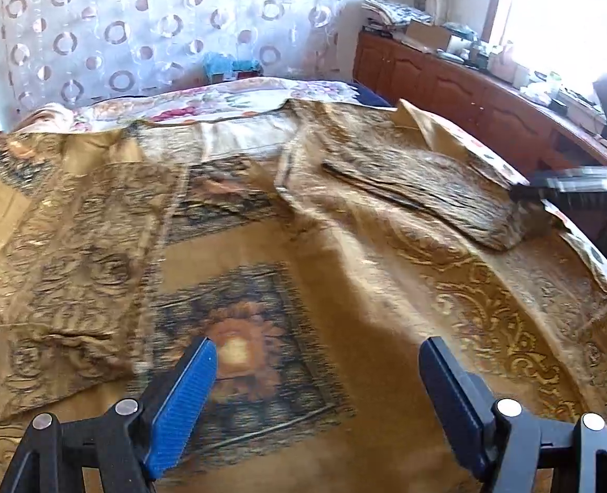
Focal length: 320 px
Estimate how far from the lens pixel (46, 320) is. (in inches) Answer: Close to 5.2 inches.
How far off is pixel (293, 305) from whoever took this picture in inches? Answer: I'd say 6.7 inches.
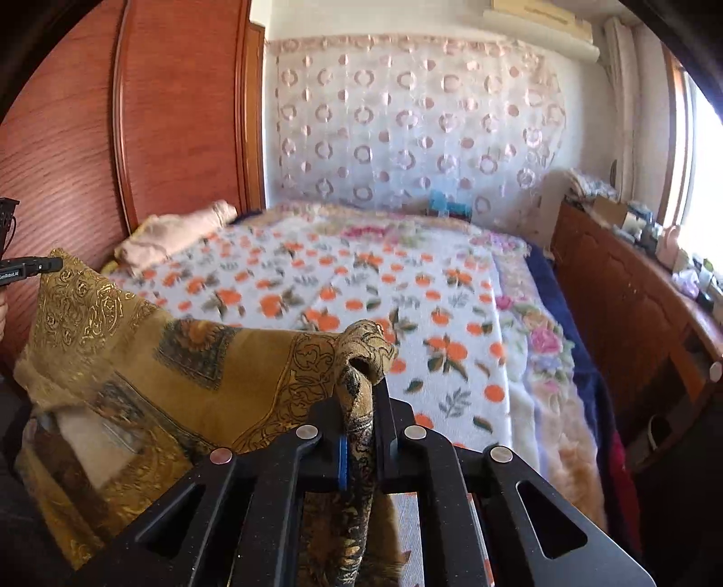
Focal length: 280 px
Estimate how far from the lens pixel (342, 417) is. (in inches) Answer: Close to 3.4 inches.
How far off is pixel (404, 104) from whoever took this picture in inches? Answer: I'd say 62.7 inches.
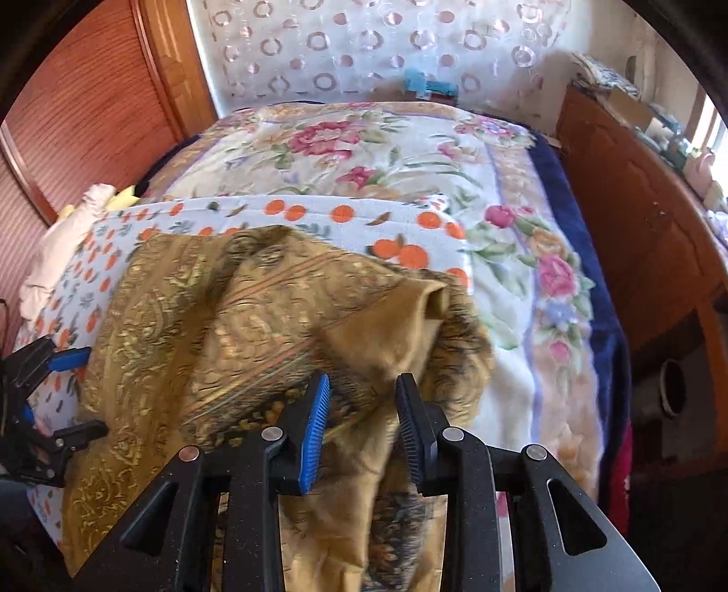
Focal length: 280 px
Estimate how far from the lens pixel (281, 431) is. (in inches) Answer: Close to 3.0 inches.
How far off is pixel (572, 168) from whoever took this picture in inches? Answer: I'd say 45.0 inches.
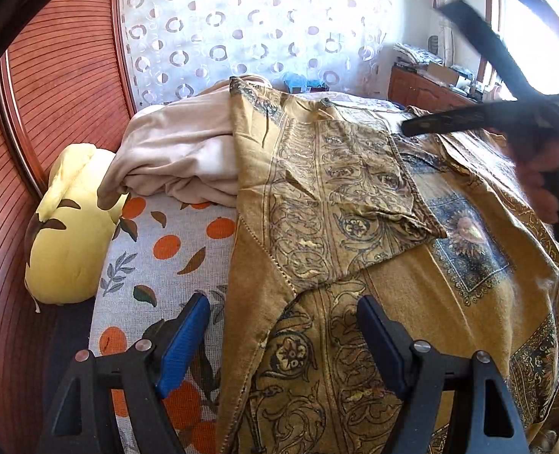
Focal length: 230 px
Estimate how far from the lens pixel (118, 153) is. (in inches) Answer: Close to 7.0 inches.
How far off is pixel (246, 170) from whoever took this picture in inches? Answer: I'd say 6.0 inches.
